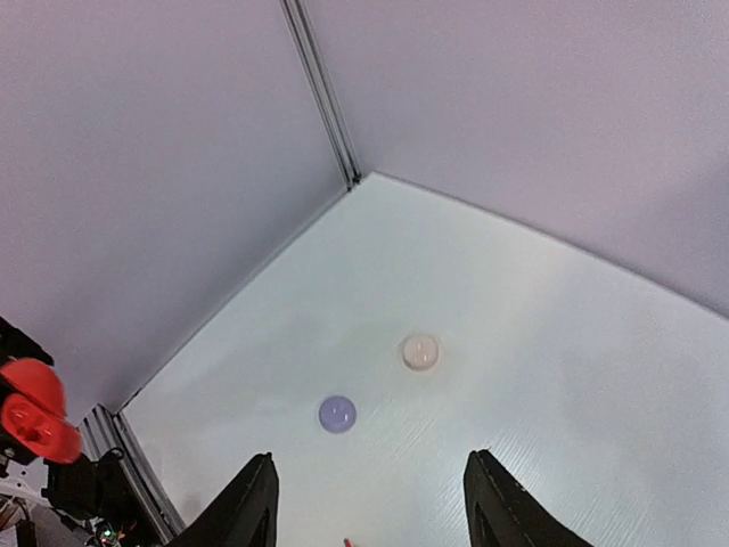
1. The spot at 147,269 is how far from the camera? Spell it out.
Sixty centimetres
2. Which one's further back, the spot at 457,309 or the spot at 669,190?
The spot at 457,309
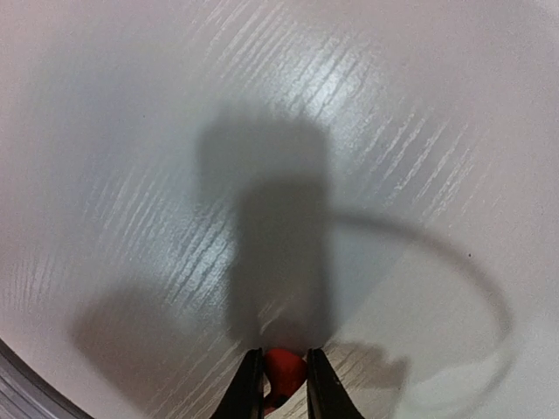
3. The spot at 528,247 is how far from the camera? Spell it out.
Eight centimetres
